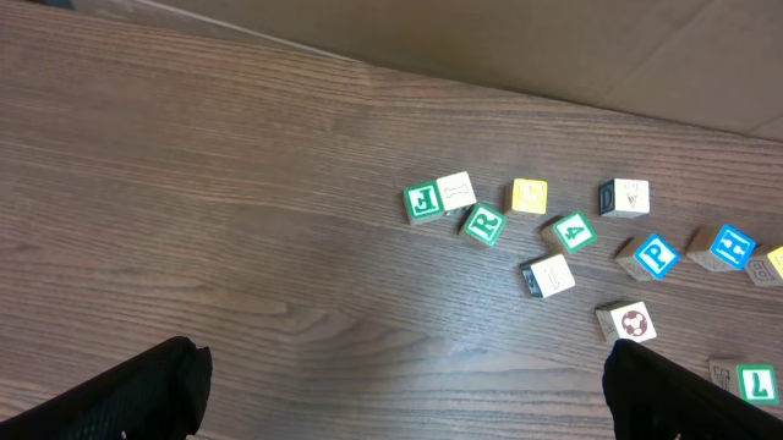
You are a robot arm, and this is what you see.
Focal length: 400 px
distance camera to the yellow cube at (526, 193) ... 0.36 m
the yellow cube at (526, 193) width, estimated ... 0.04 m
